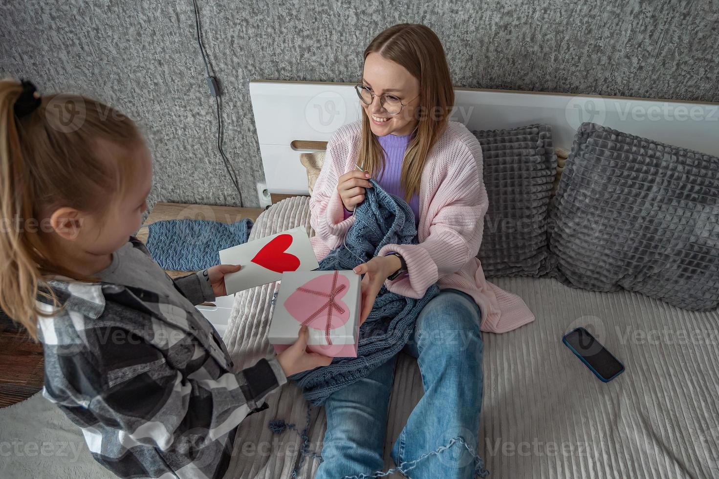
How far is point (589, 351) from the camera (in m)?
1.13
